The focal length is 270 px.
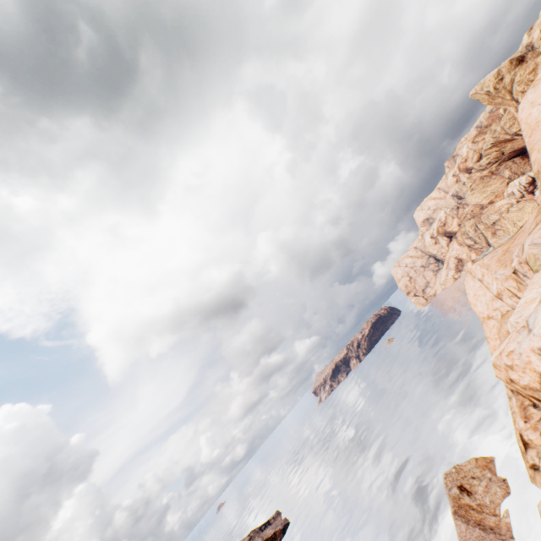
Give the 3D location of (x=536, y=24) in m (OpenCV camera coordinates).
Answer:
(76.66, -71.05, 78.00)

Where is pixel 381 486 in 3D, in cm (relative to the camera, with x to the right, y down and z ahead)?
(2328, 4524, 5666)

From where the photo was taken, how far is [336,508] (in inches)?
2603

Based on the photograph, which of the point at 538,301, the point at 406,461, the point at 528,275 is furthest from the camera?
the point at 406,461

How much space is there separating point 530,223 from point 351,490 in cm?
7126

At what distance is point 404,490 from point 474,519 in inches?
788

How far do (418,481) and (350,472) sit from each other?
108 ft

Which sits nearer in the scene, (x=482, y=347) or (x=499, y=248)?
(x=499, y=248)

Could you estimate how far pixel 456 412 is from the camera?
5366 cm

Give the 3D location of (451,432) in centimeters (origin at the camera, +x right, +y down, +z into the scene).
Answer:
(3370, 3009, 5028)

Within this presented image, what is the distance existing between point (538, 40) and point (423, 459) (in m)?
112

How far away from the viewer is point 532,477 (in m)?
30.9

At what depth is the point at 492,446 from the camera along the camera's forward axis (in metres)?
39.8

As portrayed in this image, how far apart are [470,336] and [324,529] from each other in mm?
61228

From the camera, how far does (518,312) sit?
20.2 m

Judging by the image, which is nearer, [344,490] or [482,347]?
[482,347]

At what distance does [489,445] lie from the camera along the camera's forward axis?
4044cm

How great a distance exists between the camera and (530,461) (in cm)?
3084

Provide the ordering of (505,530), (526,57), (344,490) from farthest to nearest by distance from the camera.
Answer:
(526,57)
(344,490)
(505,530)

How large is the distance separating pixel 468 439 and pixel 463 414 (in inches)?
276

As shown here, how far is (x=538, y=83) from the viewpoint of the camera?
26062mm

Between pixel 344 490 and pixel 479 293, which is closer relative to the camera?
pixel 479 293

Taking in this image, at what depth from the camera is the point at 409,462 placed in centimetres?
5453
